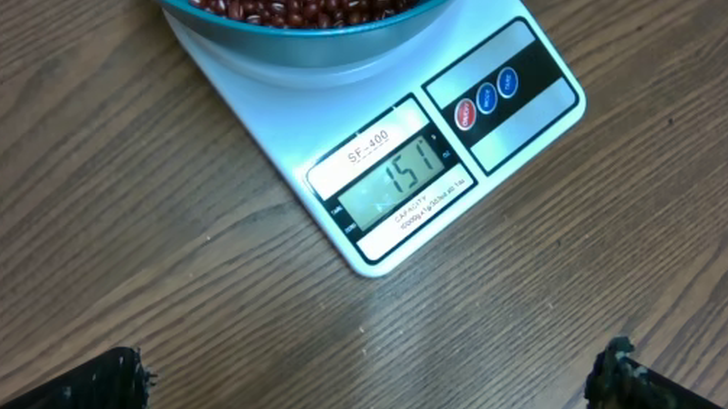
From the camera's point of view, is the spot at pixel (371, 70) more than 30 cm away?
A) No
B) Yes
A)
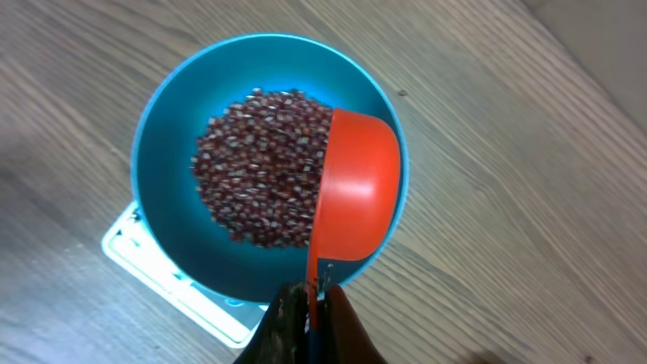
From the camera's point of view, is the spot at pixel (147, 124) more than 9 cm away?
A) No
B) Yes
B)
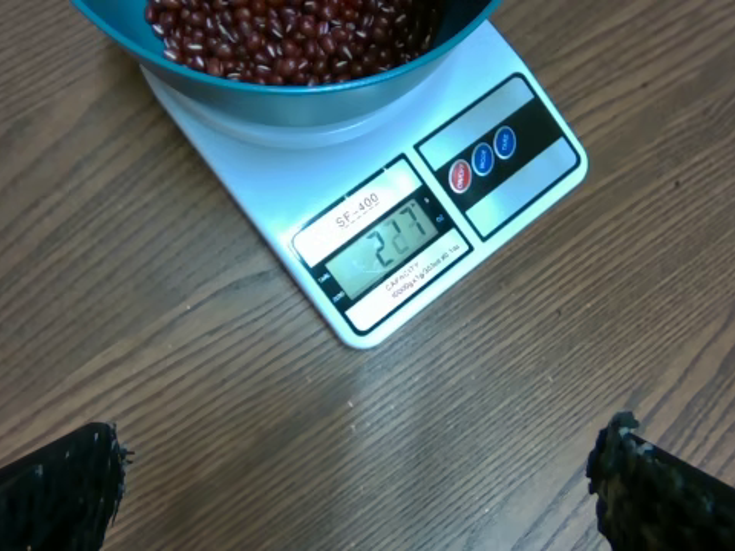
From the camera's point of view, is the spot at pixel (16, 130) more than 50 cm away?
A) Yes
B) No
B)
